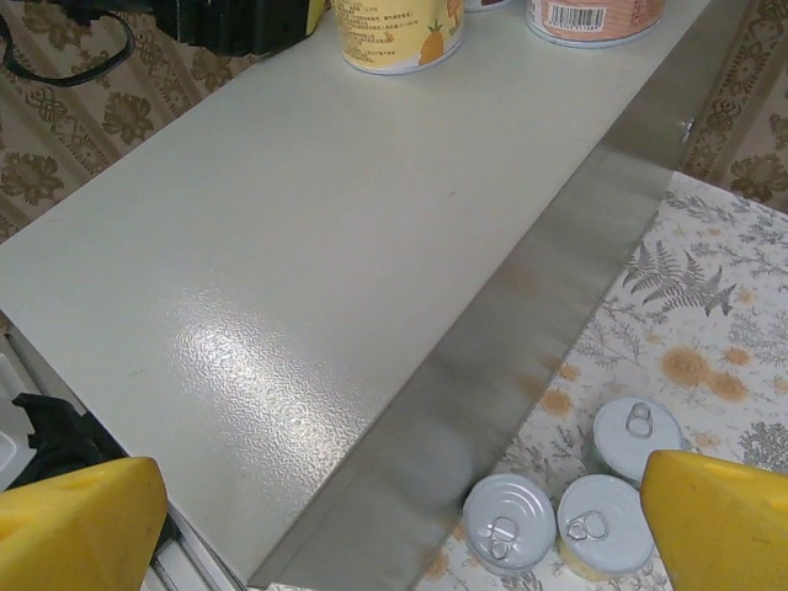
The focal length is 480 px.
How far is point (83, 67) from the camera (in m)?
0.572
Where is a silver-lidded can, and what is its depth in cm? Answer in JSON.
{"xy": [507, 514], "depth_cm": 39.6}
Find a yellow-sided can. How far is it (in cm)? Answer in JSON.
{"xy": [389, 36], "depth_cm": 24.8}
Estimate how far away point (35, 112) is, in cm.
55.9
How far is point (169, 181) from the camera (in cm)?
24.2
